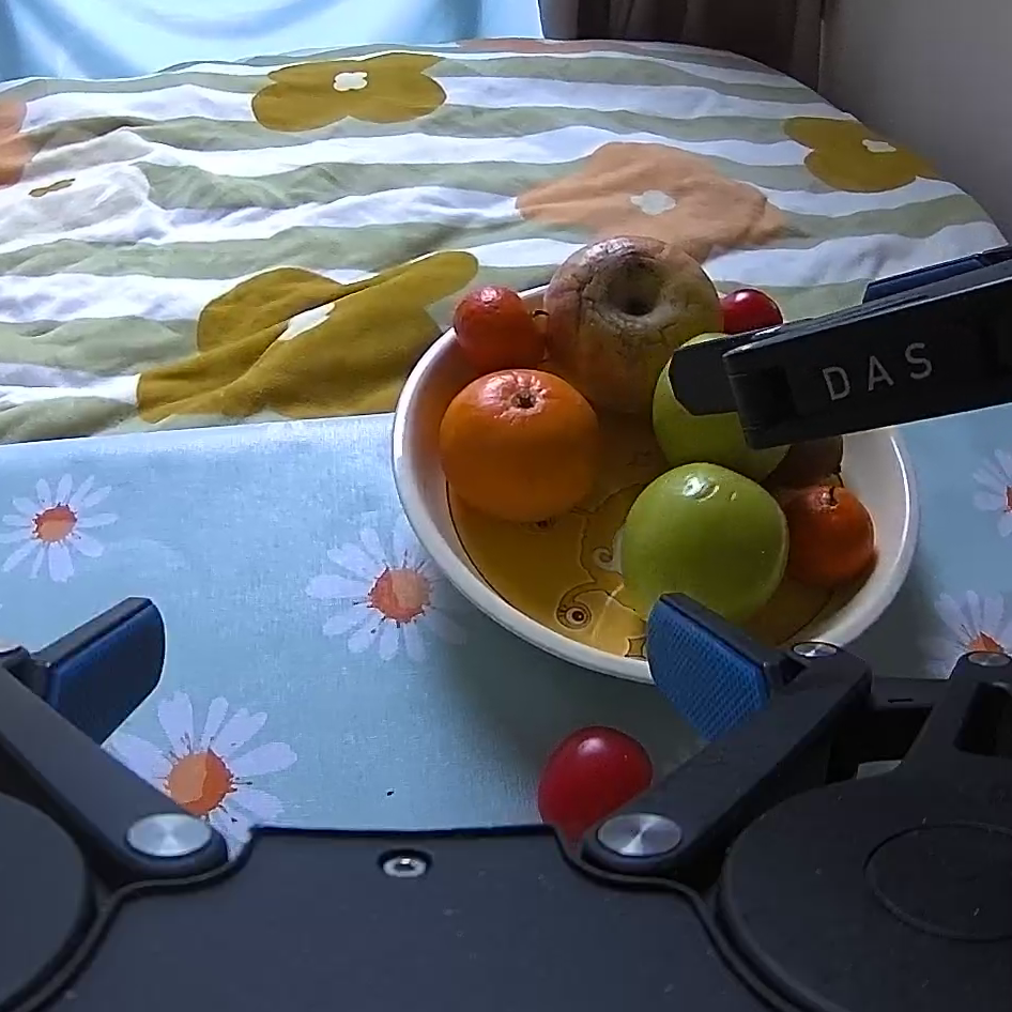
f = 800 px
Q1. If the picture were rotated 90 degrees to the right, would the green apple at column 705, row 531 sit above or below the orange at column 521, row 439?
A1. below

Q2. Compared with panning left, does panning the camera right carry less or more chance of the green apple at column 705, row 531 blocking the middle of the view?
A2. more

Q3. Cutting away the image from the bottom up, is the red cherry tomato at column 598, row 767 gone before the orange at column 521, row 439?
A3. yes

